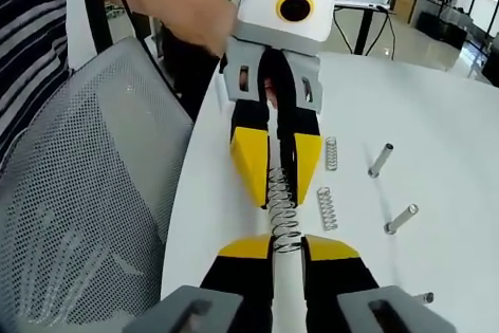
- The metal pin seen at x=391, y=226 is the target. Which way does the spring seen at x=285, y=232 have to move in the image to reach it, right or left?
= right
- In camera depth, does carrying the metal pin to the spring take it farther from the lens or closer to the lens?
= closer
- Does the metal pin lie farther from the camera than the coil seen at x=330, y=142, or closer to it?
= closer
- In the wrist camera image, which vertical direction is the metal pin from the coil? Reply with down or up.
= down
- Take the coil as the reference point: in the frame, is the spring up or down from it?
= down
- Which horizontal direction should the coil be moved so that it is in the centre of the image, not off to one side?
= left
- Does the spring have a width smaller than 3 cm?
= yes
